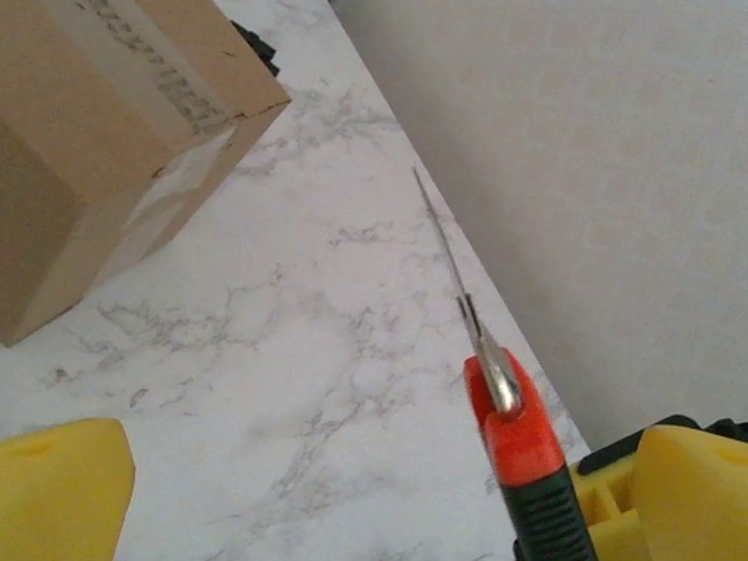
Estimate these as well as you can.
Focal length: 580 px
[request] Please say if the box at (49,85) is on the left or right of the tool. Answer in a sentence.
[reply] To bring the tool in line with the box at (49,85), nudge it left.
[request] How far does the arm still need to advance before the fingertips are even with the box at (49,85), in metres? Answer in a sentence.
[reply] The forward distance from the fingertips along the approach axis to the box at (49,85) is 0.152 m.
